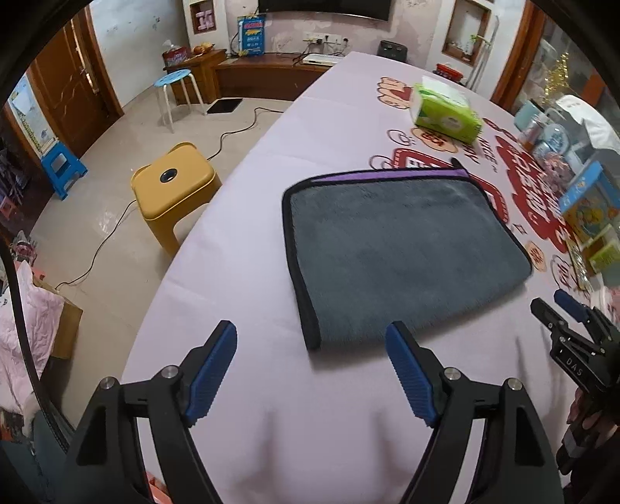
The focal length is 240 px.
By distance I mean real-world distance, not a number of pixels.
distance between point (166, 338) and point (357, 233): 21 centimetres
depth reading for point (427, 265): 21 centimetres
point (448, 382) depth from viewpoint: 7 centimetres
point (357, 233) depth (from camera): 23 centimetres
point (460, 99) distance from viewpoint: 31 centimetres
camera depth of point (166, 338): 19 centimetres
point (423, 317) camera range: 19 centimetres
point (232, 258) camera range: 23 centimetres
